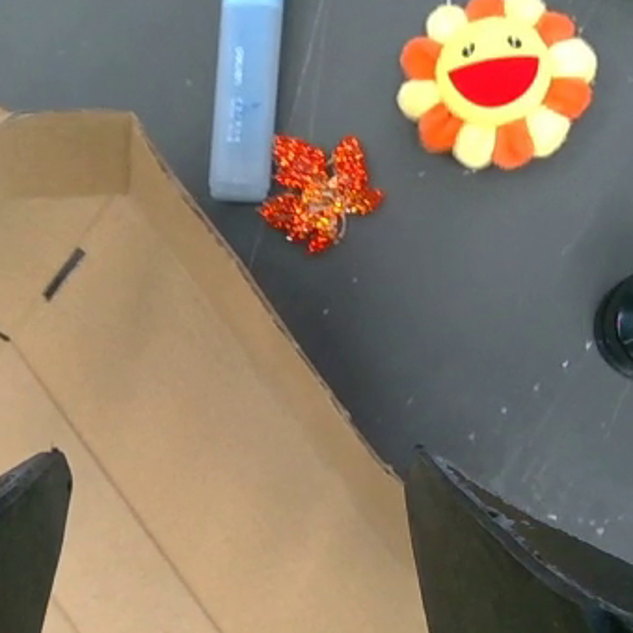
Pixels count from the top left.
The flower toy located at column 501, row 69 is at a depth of 25.6 centimeters.
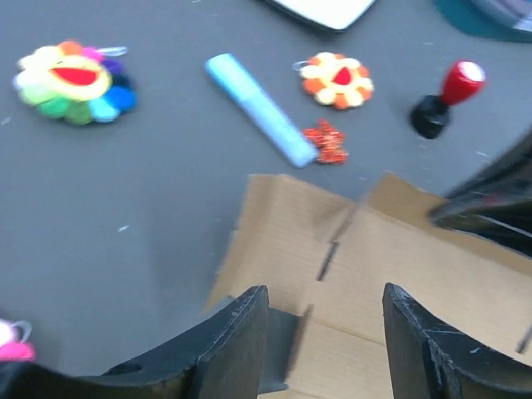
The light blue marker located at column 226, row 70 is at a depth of 32.8 centimeters.
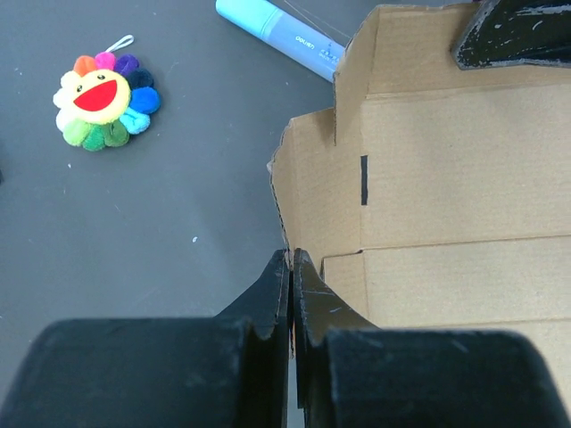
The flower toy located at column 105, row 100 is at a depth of 22.7 centimeters.
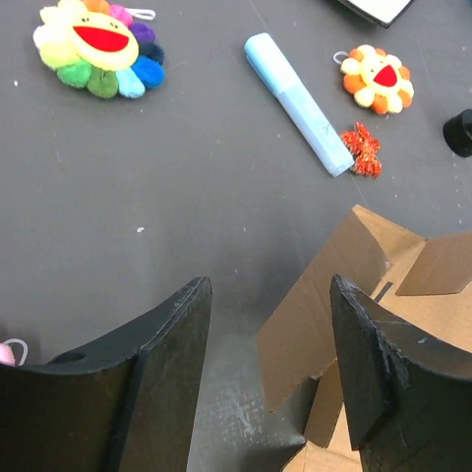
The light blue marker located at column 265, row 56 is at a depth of 27.5 centimeters.
